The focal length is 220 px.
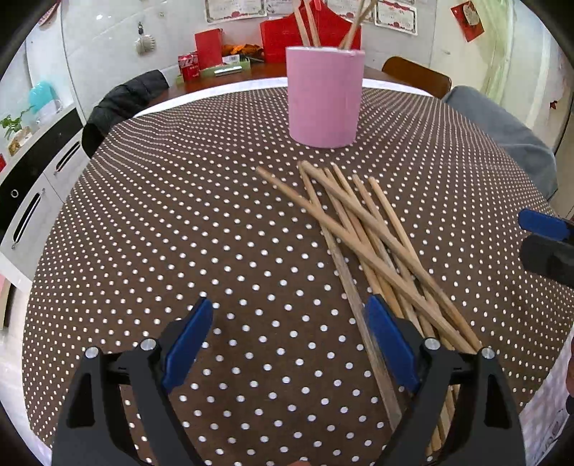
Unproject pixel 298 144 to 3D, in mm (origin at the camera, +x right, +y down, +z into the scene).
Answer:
(11, -107, 232)

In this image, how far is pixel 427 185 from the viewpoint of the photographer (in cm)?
18.9

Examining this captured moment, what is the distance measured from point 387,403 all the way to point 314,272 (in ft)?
0.305

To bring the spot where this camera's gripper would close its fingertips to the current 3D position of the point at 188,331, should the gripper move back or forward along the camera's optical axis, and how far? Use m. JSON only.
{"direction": "back", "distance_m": 0.049}

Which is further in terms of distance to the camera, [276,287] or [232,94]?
[232,94]

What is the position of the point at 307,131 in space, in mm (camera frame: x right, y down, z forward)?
(20, -116, 214)

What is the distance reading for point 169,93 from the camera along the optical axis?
1.630ft

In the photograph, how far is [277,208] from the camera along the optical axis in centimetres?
17.2

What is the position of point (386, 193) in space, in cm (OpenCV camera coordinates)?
(8.8, -4.2, 18.4)

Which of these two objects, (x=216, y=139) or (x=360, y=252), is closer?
(x=360, y=252)

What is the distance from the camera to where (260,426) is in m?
0.084

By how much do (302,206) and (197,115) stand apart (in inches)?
11.47

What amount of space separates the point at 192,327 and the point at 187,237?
0.302 ft

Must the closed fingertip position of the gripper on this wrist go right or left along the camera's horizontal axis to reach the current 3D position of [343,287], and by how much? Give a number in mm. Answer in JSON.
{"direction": "right", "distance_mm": 34}

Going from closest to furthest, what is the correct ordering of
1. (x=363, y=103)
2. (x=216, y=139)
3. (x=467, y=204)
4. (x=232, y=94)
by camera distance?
(x=467, y=204), (x=216, y=139), (x=363, y=103), (x=232, y=94)

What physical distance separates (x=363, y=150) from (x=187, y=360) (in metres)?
0.246

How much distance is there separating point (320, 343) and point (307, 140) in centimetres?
19.9

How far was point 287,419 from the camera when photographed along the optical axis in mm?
87

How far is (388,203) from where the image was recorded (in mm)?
168

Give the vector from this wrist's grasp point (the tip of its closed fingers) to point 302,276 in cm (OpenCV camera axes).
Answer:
(0.9, -1.2, 0.7)

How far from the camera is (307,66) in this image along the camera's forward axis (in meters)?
0.156

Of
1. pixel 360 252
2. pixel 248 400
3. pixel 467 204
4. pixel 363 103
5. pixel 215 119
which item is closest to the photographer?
pixel 248 400

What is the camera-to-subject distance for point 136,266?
14.3cm

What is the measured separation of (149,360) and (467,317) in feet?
0.600

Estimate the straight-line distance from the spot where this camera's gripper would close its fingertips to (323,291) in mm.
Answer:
22

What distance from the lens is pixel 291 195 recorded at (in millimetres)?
175
